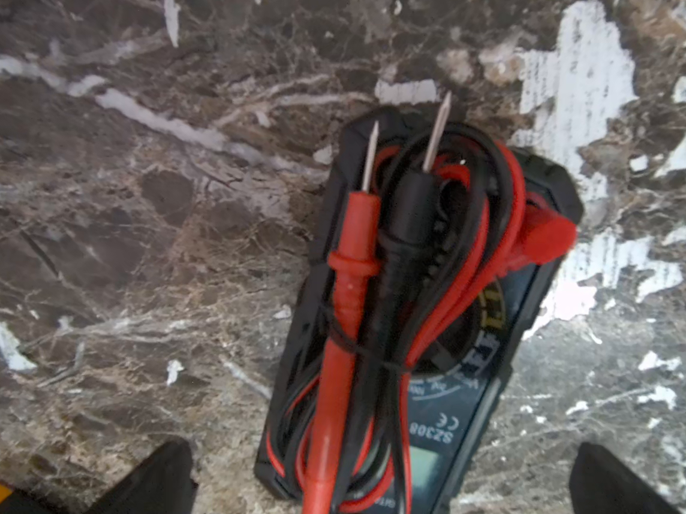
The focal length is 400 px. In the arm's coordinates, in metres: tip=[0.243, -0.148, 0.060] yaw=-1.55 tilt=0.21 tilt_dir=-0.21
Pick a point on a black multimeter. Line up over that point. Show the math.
Black multimeter: at (463, 369)
Spot straight below the gripper: (379, 445)
Gap right in the picture ≈ 0.024 m
Gap up in the picture ≈ 0.010 m
Picture right, in the arm's axes = (cos(yaw), sin(yaw)) = (cos(-1.55), sin(-1.55)) = (0.021, -1.000)
Picture up, in the arm's axes = (-sin(yaw), cos(yaw)) = (1.000, 0.021)
Move = gap right × picture right + gap up × picture up = 0.024 × (0.021, -1.000) + 0.010 × (1.000, 0.021) = (0.011, -0.024) m
Goal = tip + move = (0.243, -0.148) + (0.011, -0.024) = (0.254, -0.172) m
Length of the move = √(0.011² + (-0.024)²) = 0.026 m
Lined up before moving (within 0.02 m)? 0.026 ≥ 0.02, so no
